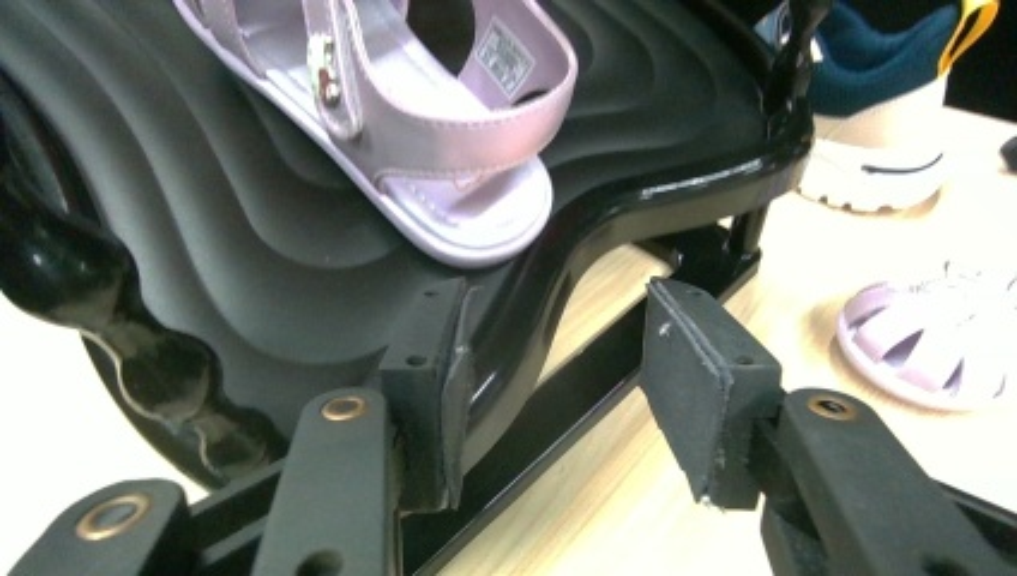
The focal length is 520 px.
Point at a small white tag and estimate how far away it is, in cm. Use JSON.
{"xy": [507, 61], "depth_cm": 16.3}
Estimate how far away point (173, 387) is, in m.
0.098
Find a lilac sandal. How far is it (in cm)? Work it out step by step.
Location: (927, 334)
Opposite edges: (927, 282), (927, 406)
Size in pixels = 406 - 282 = 124 px
True size: about 5.4 cm
Distance = focal length * true size / size in pixels = 520 * 5.4 / 124 = 22.6 cm
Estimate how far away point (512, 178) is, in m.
0.169
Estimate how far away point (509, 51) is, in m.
0.161
